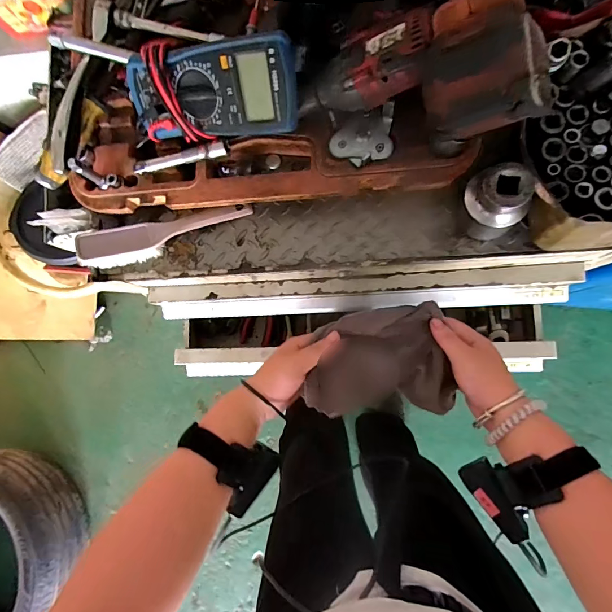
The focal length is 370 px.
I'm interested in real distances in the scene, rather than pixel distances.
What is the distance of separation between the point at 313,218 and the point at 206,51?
0.681ft

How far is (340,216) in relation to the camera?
1.529ft

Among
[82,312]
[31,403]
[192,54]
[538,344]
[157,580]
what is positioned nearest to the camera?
[157,580]

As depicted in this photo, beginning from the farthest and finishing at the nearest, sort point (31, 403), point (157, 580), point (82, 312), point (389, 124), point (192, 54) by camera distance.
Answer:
point (31, 403) > point (82, 312) > point (389, 124) > point (192, 54) > point (157, 580)

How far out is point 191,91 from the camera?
0.40m

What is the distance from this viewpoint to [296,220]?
18.79 inches

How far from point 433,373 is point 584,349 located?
3.368ft

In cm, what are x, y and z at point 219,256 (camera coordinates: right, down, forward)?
(-11.4, -6.6, 48.6)

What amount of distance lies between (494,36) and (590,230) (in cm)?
21.2

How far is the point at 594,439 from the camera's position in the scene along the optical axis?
3.611ft

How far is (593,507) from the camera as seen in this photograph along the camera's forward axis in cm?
27.3

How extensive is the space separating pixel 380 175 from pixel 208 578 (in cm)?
143.5

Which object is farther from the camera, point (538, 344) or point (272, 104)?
point (538, 344)

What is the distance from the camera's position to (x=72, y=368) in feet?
4.67

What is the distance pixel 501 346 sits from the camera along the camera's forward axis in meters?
0.58

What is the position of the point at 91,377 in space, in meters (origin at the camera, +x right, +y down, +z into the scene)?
(-0.847, 0.281, 1.432)

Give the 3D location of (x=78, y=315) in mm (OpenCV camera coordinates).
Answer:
(-761, 33, 1217)

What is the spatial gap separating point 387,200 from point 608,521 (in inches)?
14.54

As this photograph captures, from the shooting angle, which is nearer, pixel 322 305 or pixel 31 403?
pixel 322 305

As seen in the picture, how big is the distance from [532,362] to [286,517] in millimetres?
455

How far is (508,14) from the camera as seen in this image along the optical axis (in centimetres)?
26.1

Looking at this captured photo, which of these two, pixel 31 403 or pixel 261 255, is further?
pixel 31 403

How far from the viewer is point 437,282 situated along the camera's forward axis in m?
0.49
